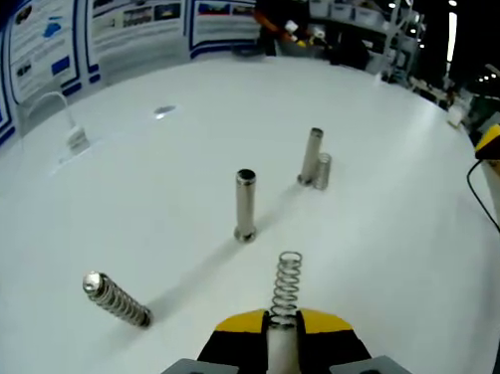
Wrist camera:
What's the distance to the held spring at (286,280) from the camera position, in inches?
5.5 inches

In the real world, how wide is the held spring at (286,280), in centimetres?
1.6 centimetres

